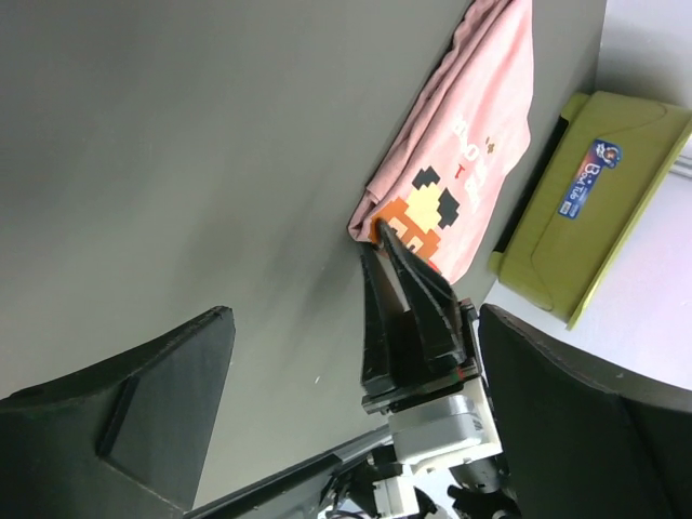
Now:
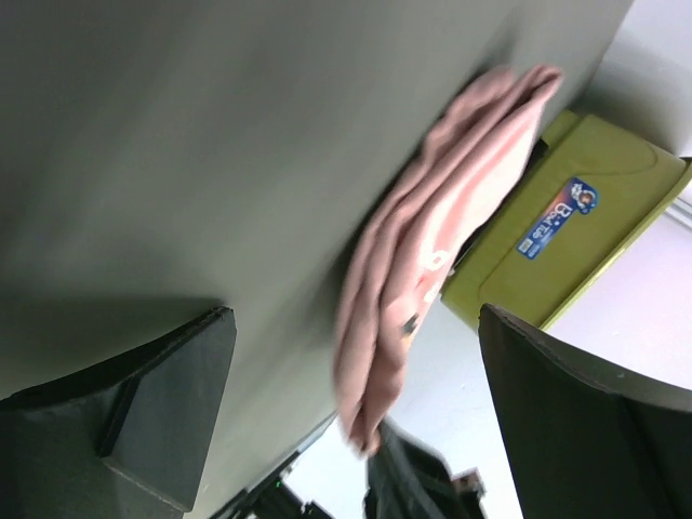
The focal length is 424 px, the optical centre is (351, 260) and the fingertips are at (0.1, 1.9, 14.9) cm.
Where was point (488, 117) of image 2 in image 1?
[490, 16]
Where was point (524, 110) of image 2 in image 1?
[514, 7]
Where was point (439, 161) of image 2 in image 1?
[464, 47]
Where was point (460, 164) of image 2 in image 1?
[478, 48]
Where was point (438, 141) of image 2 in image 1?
[461, 35]
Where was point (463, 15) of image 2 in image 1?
out of view
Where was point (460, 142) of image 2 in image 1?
[475, 34]
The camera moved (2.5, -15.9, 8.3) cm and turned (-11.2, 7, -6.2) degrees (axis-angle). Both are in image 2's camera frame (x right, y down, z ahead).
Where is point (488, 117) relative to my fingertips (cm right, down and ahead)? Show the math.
Same point in image 1: (490, 16)
Lens distortion: small
Corrected for the turn = (490, 16) rotated by (11.2, -7, 6.2) degrees = (482, -80)
Parallax in y = -80 - 117 = -197 px
Pixels from centre = -80 - 260 = -340 px
Depth = (focal length * move down - pixels from centre * move ahead) / parallax = (424 * (-15.9) - (-340) * 8.3) / (-197) = (-6741.6 - (-2822)) / (-197) = -3919.6 / (-197) = 19.9 cm
Right of the camera = (x - centre x) * depth / focal length = (488 - 351) * 19.9 / 424 = 6.4 cm
Down from the camera = (y - centre y) * depth / focal length = (117 - 260) * 19.9 / 424 = -6.7 cm
Offset = (right, down, depth) - fingertips = (6.4, -6.7, 19.9) - (0.1, 1.9, 14.9) = (6.3, -8.6, 5.0) cm
Is that point where the fingertips would close? no
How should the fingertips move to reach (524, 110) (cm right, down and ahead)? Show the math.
Same point in image 1: (514, 7)
Lens distortion: small
Corrected for the turn = (514, 7) rotated by (11.2, -7, 6.2) degrees = (509, -86)
Parallax in y = -86 - 110 = -196 px
Pixels from centre = -86 - 260 = -346 px
Depth = (focal length * move down - pixels from centre * move ahead) / parallax = (424 * (-15.9) - (-346) * 8.3) / (-196) = (-6741.6 - (-2871.8)) / (-196) = -3869.8 / (-196) = 19.7 cm
Right of the camera = (x - centre x) * depth / focal length = (524 - 351) * 19.7 / 424 = 8.0 cm
Down from the camera = (y - centre y) * depth / focal length = (110 - 260) * 19.7 / 424 = -7.0 cm
Offset = (right, down, depth) - fingertips = (8.0, -7.0, 19.7) - (0.1, 1.9, 14.9) = (7.9, -8.9, 4.8) cm
Is that point where the fingertips would close? no
